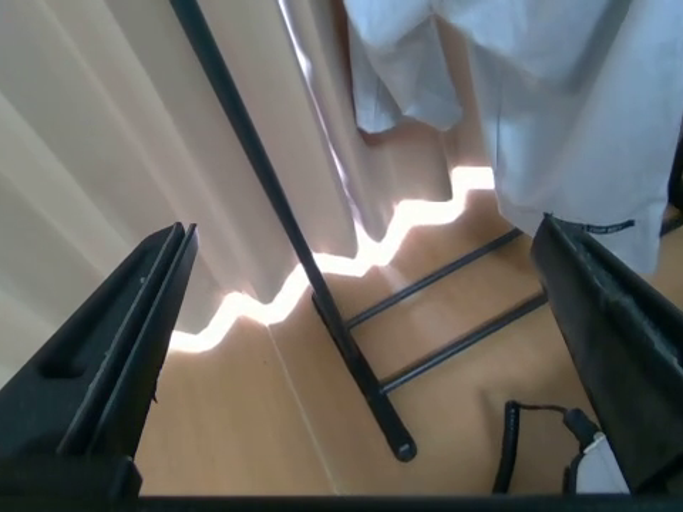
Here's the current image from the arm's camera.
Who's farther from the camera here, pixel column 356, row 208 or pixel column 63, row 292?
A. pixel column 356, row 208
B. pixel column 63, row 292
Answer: A
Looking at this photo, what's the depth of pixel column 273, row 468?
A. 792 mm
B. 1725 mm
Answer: A
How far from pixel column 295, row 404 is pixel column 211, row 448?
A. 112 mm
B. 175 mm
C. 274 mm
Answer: B
